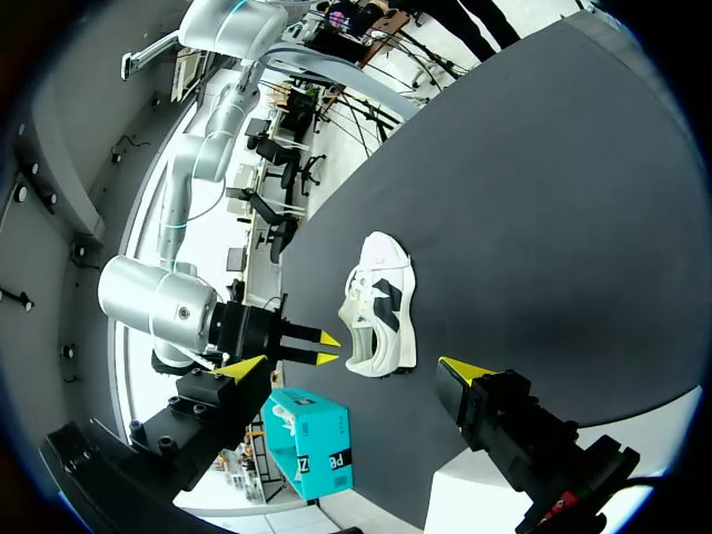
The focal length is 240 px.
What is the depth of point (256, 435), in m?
2.20
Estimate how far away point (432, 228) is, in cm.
41.9
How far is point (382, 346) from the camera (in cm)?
38.3
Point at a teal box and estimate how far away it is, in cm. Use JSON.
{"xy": [313, 456], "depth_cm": 46.3}
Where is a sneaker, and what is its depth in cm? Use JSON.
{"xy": [374, 312], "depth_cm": 40.2}
